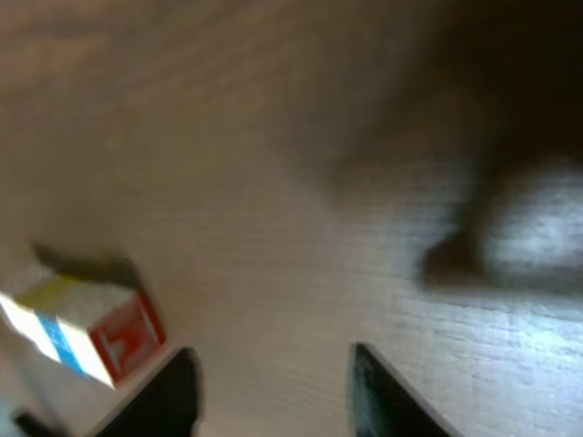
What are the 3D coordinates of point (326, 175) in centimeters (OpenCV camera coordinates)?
(0.8, -1.0, 10.3)

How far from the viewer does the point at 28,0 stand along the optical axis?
0.461 ft

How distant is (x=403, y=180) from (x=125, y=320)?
142 millimetres

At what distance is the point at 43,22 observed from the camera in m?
0.141

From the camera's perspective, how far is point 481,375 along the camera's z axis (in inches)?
4.11

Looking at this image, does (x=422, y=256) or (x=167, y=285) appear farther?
(x=167, y=285)

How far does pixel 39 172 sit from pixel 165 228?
0.088 metres

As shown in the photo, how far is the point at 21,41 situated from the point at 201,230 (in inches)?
3.83

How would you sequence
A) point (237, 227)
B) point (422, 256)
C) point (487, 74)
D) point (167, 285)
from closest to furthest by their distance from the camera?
point (487, 74), point (422, 256), point (237, 227), point (167, 285)

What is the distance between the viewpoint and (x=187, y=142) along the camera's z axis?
12.7 cm

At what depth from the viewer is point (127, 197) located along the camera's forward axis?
16.2 cm

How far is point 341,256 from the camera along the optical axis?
0.113 meters

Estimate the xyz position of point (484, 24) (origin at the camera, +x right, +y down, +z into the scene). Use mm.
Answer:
(30, -30, 71)

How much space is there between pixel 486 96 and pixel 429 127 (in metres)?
0.011

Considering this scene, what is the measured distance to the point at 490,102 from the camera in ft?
0.249

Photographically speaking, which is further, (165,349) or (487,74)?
(165,349)

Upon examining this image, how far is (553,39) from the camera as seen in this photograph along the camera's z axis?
6.7cm

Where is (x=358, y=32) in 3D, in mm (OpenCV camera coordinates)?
(12, -34, 83)

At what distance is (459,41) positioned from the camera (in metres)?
0.074

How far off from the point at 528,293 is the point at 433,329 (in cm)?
2.5

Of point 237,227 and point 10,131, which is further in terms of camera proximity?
point 10,131

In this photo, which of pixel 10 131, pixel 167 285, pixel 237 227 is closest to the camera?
pixel 237 227
